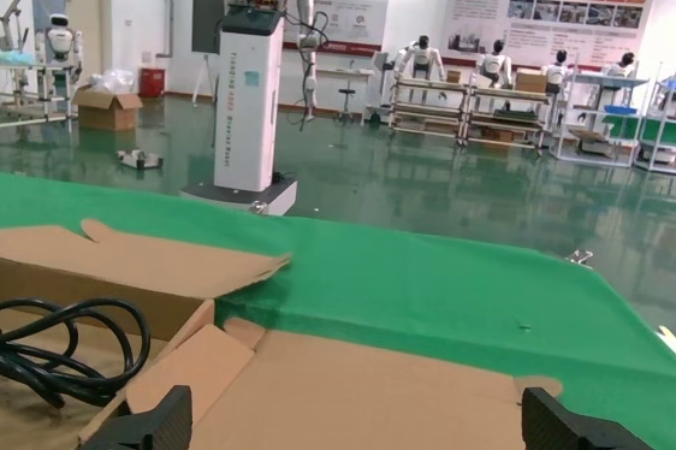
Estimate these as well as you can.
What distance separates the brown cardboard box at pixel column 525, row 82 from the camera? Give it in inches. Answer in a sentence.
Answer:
The brown cardboard box at pixel column 525, row 82 appears at a camera distance of 239.5 in.
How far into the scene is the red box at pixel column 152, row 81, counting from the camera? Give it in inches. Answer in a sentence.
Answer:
From where the picture was taken, the red box at pixel column 152, row 81 is about 271.6 in away.
